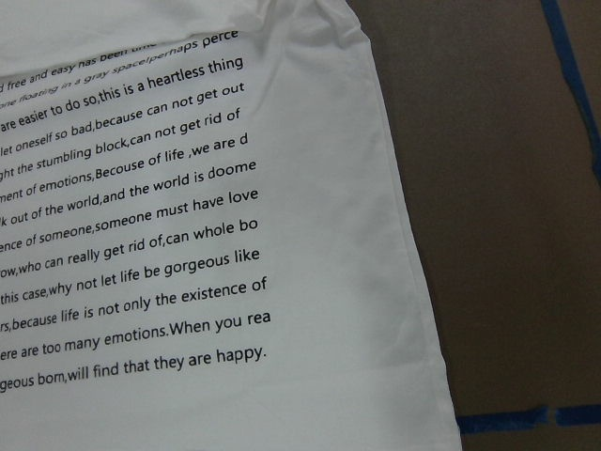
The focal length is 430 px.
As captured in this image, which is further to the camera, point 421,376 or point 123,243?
point 123,243

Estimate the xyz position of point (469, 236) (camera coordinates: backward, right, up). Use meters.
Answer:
(-0.278, 0.107, -0.008)

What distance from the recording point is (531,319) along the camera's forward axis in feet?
0.852

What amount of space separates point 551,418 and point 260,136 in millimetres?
262

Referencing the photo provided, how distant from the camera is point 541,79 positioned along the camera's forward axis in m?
0.287

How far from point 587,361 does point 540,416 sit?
0.042m

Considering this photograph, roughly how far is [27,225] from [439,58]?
14.02 inches

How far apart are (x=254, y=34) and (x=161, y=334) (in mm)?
242

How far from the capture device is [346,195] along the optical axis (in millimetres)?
303

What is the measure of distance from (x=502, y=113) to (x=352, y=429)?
0.745 ft

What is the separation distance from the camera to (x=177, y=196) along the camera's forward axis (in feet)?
1.107

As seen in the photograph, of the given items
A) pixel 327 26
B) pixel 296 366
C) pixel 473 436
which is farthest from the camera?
pixel 327 26

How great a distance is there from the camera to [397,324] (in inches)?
10.88

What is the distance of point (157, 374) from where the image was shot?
1.020 ft

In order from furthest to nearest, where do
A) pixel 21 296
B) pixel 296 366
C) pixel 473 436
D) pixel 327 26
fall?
pixel 21 296
pixel 327 26
pixel 296 366
pixel 473 436

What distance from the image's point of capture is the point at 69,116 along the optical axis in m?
0.379

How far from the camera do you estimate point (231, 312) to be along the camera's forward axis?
30.7 cm

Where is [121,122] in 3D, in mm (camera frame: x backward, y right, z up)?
(-366, -152, 86)

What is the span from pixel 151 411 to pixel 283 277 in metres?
0.133

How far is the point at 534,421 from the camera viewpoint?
249 mm

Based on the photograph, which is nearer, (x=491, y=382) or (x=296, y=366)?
(x=491, y=382)

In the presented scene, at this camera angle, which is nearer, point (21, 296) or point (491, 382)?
point (491, 382)

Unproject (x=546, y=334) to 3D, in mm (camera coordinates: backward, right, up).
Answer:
(-256, 144, -65)
